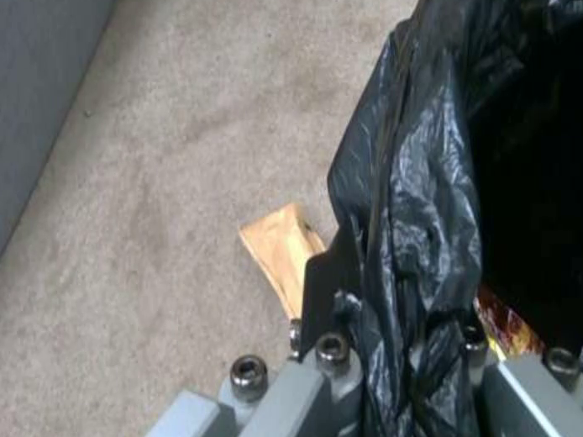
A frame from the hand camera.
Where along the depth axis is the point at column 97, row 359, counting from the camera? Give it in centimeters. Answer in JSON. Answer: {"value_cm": 47.1}
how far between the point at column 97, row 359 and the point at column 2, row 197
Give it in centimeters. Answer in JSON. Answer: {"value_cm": 22.8}
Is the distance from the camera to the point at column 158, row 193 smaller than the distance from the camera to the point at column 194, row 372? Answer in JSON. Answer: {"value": false}
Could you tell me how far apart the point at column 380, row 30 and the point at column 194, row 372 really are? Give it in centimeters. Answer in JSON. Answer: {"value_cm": 47.0}
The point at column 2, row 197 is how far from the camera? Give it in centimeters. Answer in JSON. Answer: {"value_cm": 55.7}
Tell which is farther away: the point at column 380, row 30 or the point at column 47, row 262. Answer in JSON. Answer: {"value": "point at column 380, row 30"}
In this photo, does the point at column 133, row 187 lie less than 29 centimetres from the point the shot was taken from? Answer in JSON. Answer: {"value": false}
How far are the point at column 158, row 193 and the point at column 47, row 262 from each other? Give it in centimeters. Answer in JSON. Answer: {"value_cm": 15.6}
